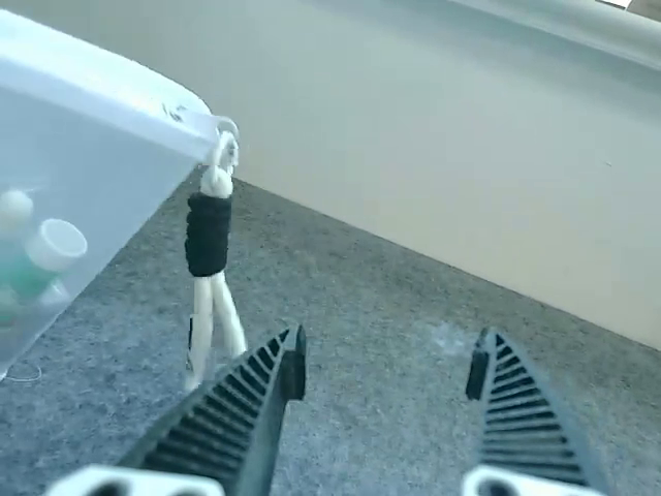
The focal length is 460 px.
Point (291, 262) appears at a camera distance of 42.7 cm.
Measured from the camera, point (540, 450) is 8.3 cm away.
Between point (407, 366) and point (543, 126), the one lying at greater depth is point (543, 126).
The segment joining point (407, 366) and point (475, 202) has a length of 22.1 cm.
